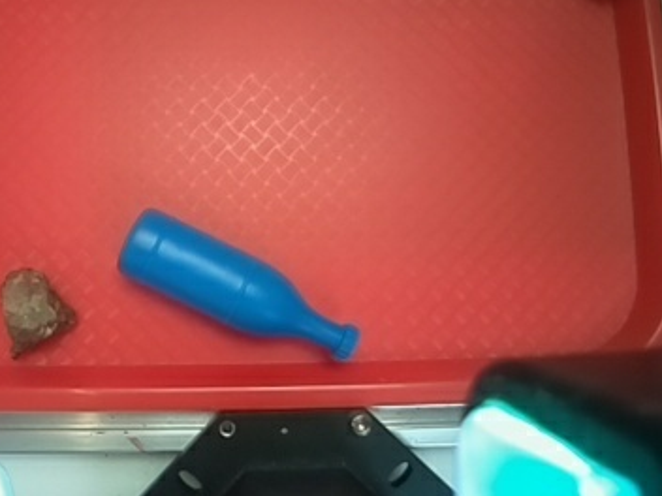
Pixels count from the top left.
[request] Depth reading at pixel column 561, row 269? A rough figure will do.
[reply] 324 mm
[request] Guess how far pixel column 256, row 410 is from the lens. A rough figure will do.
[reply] 282 mm
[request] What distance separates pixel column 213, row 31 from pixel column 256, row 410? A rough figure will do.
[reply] 186 mm
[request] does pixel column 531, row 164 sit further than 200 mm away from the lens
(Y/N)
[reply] Y
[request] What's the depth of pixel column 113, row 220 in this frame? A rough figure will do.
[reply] 288 mm
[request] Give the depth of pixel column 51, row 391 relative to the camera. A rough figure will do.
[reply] 264 mm
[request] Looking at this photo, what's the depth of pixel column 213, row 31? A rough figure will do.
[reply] 303 mm
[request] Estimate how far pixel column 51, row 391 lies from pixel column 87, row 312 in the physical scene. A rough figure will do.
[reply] 40 mm
